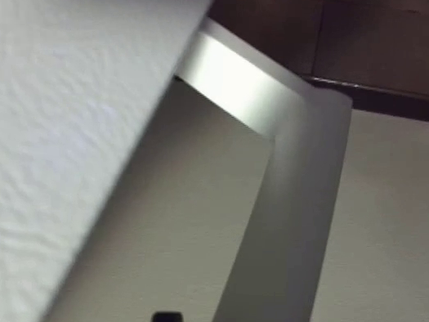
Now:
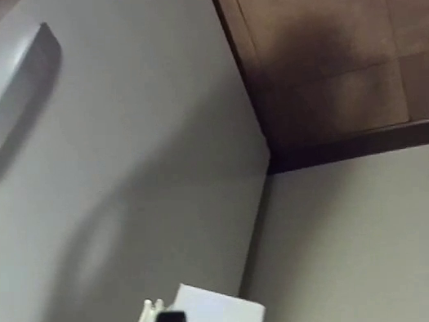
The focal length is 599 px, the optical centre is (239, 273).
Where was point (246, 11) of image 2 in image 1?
out of view
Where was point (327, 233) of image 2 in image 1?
[196, 154]
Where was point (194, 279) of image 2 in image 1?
hidden
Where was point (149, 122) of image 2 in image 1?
out of view
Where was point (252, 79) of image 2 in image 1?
out of view
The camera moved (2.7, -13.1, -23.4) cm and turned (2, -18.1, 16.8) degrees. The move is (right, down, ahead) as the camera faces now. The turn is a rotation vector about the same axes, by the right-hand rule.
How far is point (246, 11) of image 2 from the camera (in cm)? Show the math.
Same point in image 1: out of view, so can't triangulate
Depth by eye ≈ 151.2 cm
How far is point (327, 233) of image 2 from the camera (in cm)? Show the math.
Same point in image 1: (196, 154)
Lens distortion: small
With the camera's turn undone = (196, 154) rotated by (-2, 18.1, -16.8) degrees = (355, 163)
Parallax in y = 163 - 233 = -70 px
Pixels from centre = 163 - 273 = -110 px
Depth = (focal length * move down - pixels from centre * move ahead) / parallax = (599 * (-13.1) - (-110) * (-23.4)) / (-70) = (-7846.9 - 2574) / (-70) = -10420.9 / (-70) = 148.9 cm
